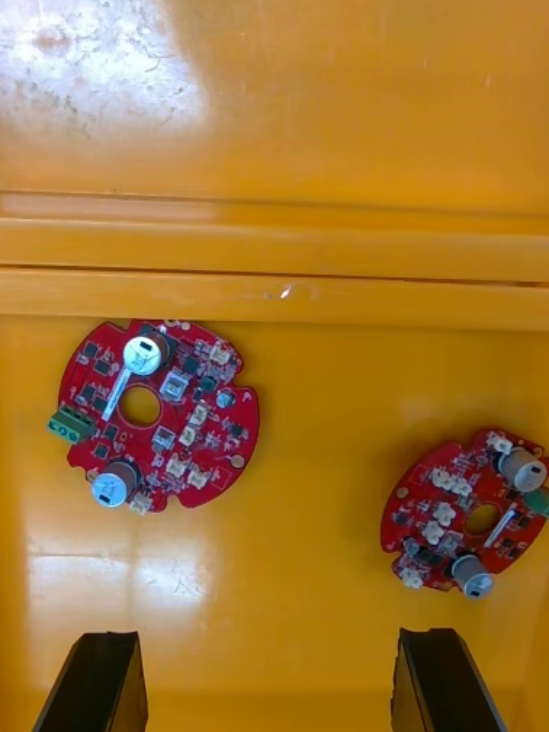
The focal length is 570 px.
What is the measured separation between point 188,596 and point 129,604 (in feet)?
0.102

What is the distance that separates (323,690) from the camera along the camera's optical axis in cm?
32.0

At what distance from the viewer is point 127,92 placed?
224 millimetres

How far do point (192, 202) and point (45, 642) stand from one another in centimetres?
24.2

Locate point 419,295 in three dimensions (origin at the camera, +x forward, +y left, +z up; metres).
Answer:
(0.188, -0.047, 0.023)

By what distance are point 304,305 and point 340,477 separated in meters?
0.120

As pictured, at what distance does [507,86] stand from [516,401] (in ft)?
0.451

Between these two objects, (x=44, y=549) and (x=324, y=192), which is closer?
(x=324, y=192)

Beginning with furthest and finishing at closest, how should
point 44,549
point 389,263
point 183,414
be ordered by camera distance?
point 44,549 > point 183,414 > point 389,263

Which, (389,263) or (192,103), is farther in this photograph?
(192,103)

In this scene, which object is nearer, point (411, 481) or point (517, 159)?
point (517, 159)

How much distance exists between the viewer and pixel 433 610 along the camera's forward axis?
307mm

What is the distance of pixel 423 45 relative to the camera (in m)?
0.224

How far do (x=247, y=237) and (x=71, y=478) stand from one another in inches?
6.26

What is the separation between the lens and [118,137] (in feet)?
0.751

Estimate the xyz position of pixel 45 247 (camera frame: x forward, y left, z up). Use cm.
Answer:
(17.8, 7.1, 3.7)

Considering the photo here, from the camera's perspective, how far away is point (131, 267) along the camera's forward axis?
0.182 m

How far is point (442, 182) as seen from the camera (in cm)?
24.0

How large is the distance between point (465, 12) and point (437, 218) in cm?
7.7

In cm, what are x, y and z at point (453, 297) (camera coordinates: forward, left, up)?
(18.9, -5.9, 2.3)

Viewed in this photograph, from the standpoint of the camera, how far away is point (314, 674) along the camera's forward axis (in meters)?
0.316

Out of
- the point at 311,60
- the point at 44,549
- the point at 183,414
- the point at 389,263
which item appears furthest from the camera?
the point at 44,549

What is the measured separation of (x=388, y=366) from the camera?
0.262m
